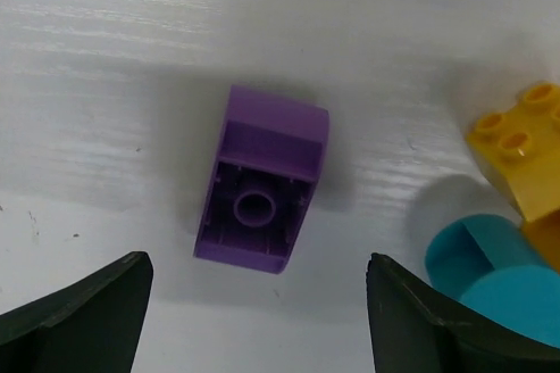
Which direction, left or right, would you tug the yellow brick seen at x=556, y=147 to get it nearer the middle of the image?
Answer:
Left.
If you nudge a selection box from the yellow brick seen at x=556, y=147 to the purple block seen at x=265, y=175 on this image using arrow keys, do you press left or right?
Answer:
Left.
